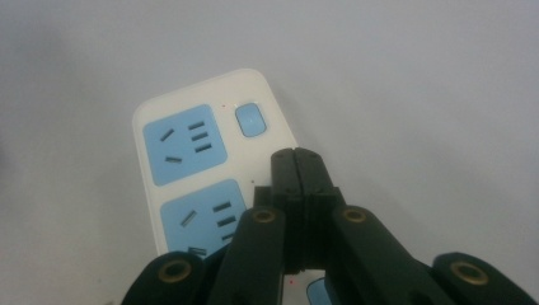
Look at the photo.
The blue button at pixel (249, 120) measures 1.2 centimetres across.
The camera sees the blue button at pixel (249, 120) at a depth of 13.3 centimetres.
